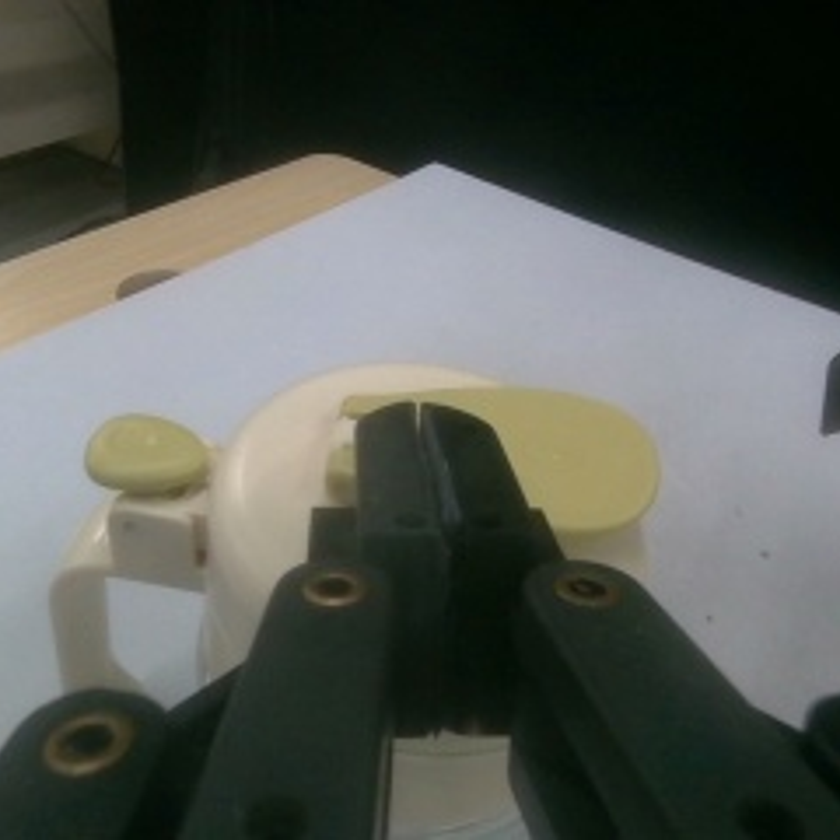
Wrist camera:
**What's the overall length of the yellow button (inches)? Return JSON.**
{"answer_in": 0.9}

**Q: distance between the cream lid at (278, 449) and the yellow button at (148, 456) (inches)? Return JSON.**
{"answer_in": 0.9}

